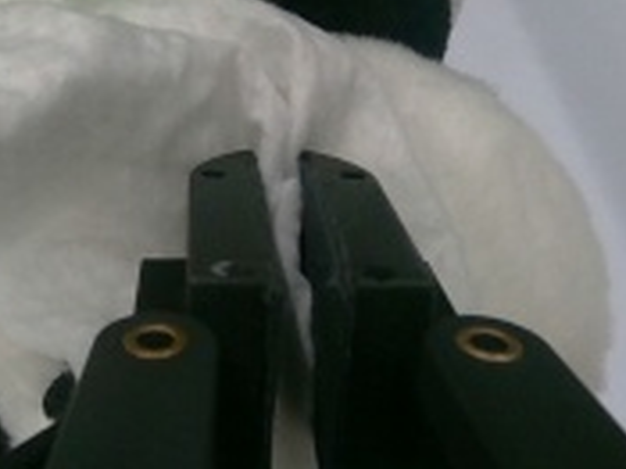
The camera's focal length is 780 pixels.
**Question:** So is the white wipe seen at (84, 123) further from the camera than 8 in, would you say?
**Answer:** No

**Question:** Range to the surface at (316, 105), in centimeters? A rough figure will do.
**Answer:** Around 12 cm

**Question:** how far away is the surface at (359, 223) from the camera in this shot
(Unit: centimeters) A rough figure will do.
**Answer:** Around 9 cm

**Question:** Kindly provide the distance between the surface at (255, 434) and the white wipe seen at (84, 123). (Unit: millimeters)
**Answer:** Around 49 mm

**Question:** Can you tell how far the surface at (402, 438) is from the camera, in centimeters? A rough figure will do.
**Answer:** Around 8 cm

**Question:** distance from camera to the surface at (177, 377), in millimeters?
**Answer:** Around 65 mm

